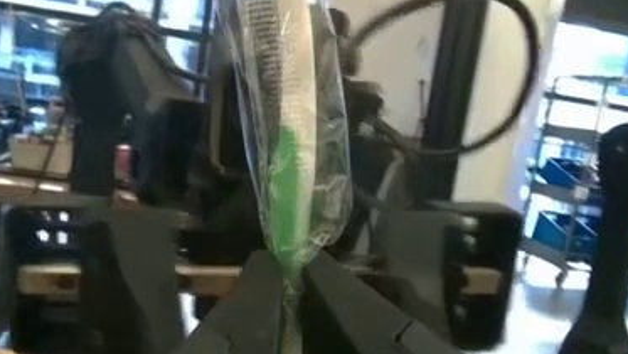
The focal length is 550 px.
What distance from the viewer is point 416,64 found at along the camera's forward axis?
14.626 feet

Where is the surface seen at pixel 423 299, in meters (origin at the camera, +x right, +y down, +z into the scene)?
(0.035, 0.041, 0.186)

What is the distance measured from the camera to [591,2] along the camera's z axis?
4783 mm

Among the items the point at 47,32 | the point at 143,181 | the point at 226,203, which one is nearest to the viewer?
the point at 226,203

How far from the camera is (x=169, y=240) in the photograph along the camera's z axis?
16.8cm

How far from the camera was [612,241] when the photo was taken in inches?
28.17

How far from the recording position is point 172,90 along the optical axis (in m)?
0.38

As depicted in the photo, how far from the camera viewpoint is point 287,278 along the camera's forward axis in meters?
0.09

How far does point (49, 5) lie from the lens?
3.61 m

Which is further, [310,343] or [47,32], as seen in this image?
[47,32]

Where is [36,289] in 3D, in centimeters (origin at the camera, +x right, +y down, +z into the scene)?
(-9.1, 3.7, 16.8)

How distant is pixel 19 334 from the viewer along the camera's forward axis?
0.573ft

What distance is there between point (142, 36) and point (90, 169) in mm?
149

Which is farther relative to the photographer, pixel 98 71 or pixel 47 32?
pixel 47 32

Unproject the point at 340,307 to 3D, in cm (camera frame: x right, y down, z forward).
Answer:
(0.4, 1.9, 8.0)

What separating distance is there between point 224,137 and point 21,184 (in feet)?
5.75

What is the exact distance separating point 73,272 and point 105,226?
0.064 feet

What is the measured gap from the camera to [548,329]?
11.534 feet

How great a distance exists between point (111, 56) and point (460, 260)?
13.13 inches

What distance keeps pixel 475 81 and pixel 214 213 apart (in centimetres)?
45.3

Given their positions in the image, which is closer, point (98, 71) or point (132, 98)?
point (132, 98)

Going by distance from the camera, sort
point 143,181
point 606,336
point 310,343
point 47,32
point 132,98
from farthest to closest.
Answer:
point 47,32, point 606,336, point 132,98, point 143,181, point 310,343
